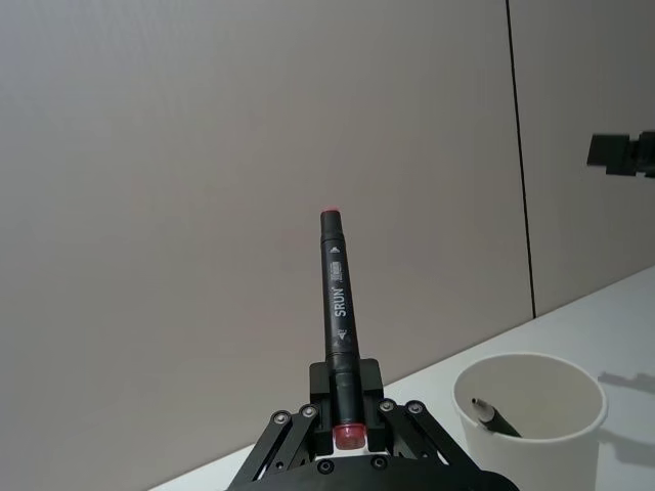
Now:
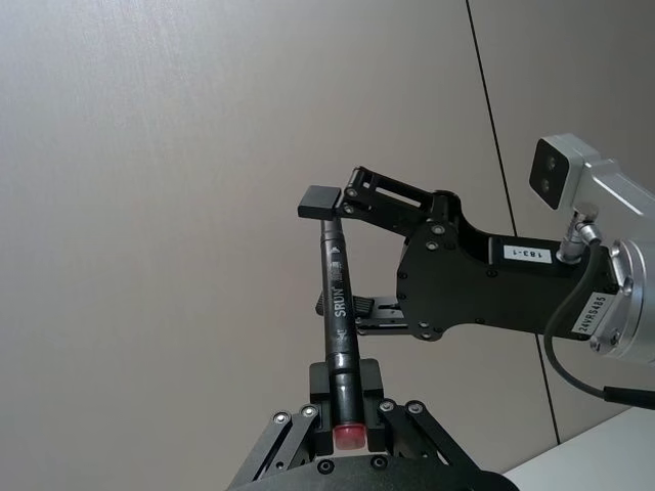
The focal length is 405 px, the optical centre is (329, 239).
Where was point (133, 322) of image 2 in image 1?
[92, 189]
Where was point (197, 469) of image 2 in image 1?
[176, 336]
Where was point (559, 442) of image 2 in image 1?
[535, 316]
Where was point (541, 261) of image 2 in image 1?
moved
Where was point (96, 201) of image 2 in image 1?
[26, 42]
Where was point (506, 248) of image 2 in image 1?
moved
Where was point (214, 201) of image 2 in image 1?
[172, 48]
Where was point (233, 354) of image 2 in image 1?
[206, 224]
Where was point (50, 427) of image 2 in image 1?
[17, 295]
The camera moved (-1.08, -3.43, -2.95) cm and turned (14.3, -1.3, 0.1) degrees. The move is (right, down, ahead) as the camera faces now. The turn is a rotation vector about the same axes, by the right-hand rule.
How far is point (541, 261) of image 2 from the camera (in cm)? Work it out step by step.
In image 1: it moved, so can't triangulate
Depth ≈ 18.1 cm
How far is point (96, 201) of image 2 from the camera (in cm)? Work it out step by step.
In image 1: (26, 42)
Lens distortion: small
Without the rotation = (26, 42) rotated by (-14.3, 1.3, -0.1) degrees = (63, 158)
Parallax in y = 158 − 201 = -43 px
Pixels from centre = 158 − 239 = -81 px
Depth = (focal length × move down − pixels from centre × move ahead) / parallax = (405 × (-3.43) − (-81) × (-2.95)) / (-43) = (-1389.15 − 238.95) / (-43) = -1628.1 / (-43) = 37.9 cm
